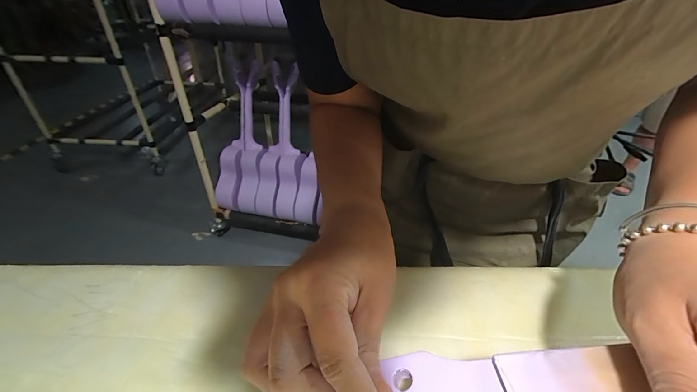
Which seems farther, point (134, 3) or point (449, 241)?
point (134, 3)

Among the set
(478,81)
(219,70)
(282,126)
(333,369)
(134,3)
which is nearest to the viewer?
(333,369)

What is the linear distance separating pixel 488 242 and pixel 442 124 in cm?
26.2

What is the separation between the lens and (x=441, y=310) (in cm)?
23.1

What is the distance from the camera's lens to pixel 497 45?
6.25 inches

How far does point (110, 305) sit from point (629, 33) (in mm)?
366

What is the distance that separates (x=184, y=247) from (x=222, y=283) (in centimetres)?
151.6

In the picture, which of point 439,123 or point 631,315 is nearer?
point 631,315

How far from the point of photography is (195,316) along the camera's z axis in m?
0.227

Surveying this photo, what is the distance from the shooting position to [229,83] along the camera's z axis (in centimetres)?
210.1

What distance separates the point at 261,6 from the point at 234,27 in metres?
0.145

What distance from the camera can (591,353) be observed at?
149 mm

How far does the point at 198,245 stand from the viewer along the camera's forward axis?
5.241ft

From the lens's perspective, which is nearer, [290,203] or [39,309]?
[39,309]

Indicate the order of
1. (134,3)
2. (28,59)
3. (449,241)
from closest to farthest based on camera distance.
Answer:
(449,241)
(28,59)
(134,3)

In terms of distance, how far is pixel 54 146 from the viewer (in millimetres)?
1412

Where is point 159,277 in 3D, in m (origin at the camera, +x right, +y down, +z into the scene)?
(-0.159, 0.068, 0.254)

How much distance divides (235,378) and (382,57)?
22.9 centimetres

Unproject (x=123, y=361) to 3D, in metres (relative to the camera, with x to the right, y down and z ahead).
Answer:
(-0.148, 0.109, 0.199)

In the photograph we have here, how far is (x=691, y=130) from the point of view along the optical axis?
208 millimetres

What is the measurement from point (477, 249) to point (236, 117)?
214.8cm

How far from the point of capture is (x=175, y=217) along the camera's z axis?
1701 millimetres

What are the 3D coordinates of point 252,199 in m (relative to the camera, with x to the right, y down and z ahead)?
(-0.373, 0.013, 1.175)
